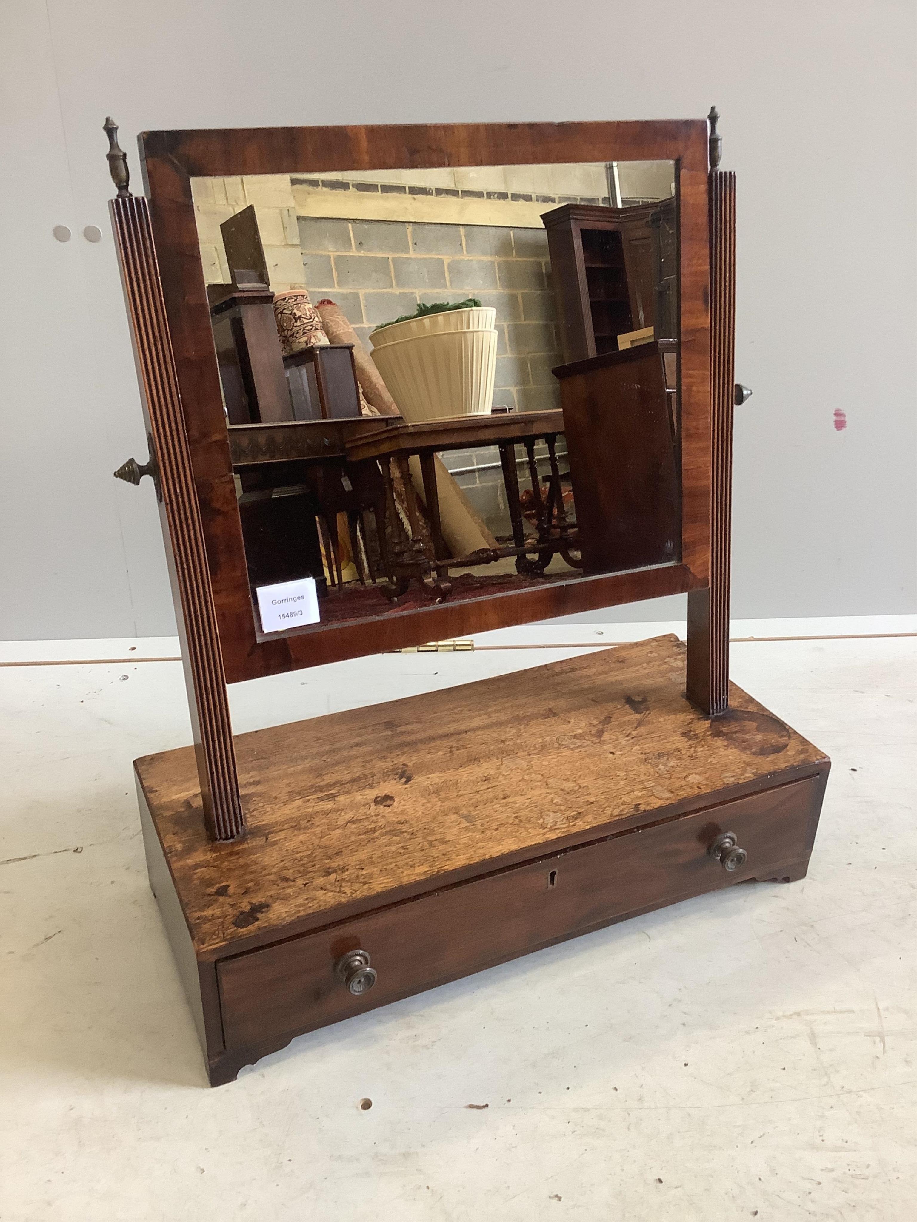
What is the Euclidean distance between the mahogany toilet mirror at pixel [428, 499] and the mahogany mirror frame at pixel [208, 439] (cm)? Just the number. 16.3
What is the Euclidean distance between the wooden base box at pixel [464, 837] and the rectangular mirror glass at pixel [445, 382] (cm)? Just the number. 31.7
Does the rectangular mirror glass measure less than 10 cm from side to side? Nope
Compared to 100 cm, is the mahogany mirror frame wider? Nope
